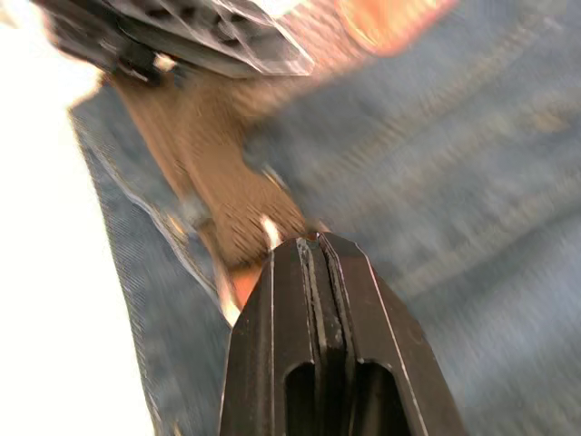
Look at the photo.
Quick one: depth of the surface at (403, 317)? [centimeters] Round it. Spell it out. Six centimetres
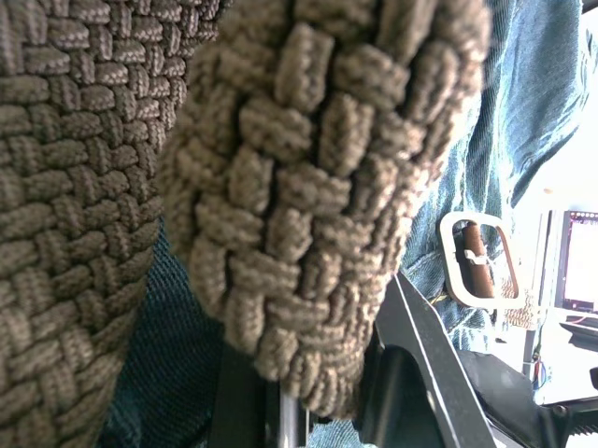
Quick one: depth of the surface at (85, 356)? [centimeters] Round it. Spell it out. Seven centimetres
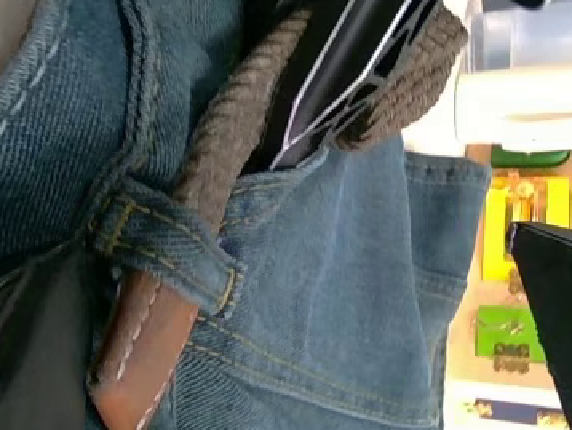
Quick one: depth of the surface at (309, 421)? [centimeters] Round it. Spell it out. Twenty centimetres
